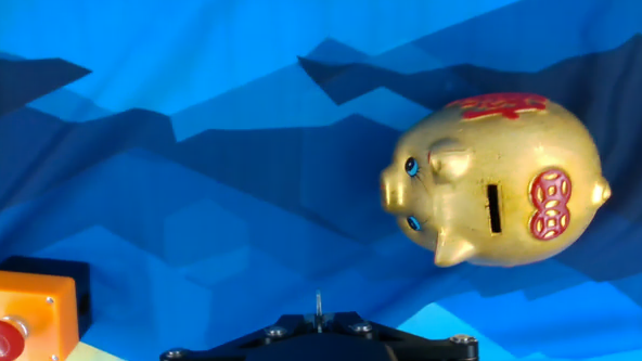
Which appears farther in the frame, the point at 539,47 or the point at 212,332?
the point at 212,332

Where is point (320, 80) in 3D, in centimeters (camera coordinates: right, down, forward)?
(0.0, -8.0, 39.6)

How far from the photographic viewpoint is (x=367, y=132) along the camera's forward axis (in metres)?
0.404

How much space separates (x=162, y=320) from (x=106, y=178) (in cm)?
14.8

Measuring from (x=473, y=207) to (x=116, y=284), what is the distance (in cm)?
34.3

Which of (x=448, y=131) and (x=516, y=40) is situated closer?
(x=448, y=131)

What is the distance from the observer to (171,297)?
0.468 metres

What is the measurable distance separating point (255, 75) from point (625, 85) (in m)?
0.296

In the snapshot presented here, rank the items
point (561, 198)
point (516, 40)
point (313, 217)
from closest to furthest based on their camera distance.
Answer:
point (561, 198), point (516, 40), point (313, 217)

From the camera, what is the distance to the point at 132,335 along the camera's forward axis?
48.1cm

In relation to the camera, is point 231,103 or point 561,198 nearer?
point 561,198

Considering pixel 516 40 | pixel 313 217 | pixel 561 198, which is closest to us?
pixel 561 198

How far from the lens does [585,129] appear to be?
32.7 cm

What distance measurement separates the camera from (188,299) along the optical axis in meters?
0.466

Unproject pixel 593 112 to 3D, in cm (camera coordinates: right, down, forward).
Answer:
(21.9, -5.5, 39.4)

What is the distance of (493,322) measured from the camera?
0.453 m

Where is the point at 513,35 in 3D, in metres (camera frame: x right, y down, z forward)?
(0.148, -0.111, 0.380)

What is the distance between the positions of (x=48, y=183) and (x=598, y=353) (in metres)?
0.530

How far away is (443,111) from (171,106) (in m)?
0.221

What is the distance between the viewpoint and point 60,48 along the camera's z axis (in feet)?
1.333

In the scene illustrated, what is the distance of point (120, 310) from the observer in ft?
1.556

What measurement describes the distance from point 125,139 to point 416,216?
0.250 m

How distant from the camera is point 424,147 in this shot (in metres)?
0.329
